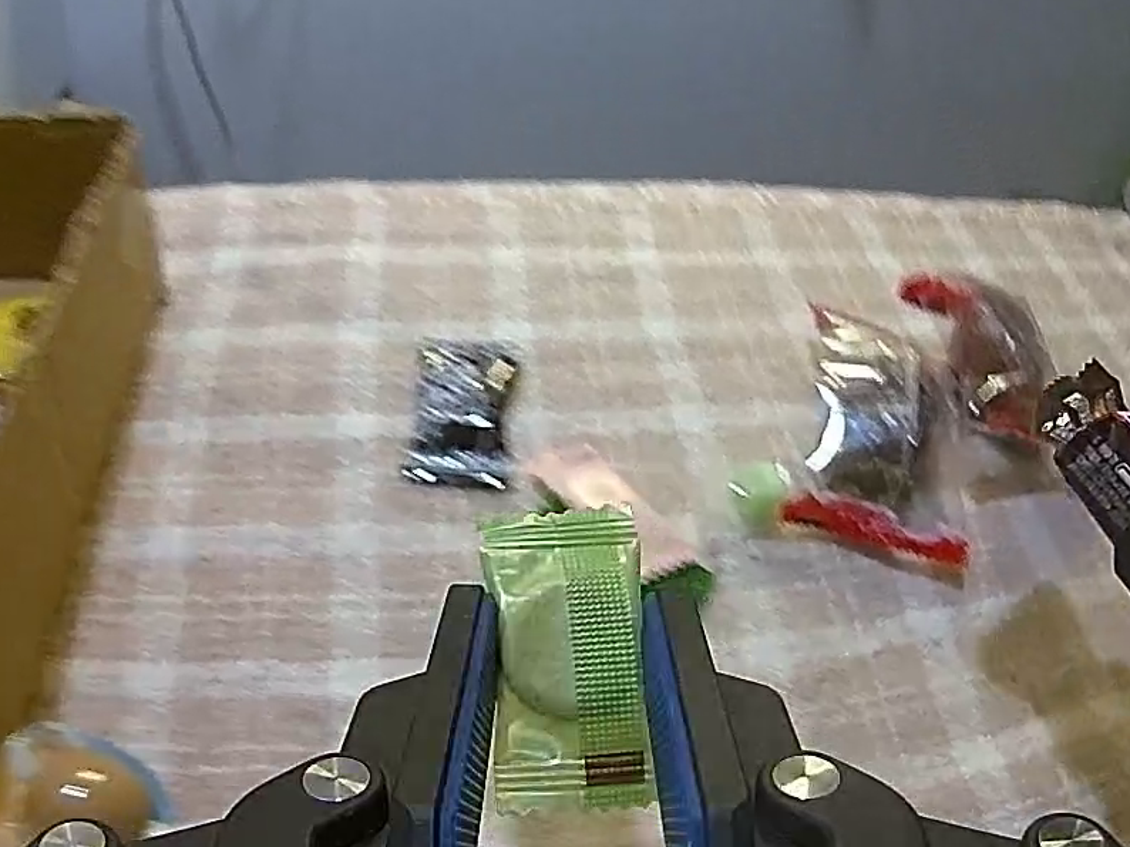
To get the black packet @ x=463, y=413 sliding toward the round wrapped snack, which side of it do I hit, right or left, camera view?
right
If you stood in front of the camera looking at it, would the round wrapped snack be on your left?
no
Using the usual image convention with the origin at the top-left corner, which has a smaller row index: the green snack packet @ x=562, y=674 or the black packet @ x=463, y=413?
the black packet
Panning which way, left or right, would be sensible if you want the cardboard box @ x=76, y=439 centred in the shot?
left
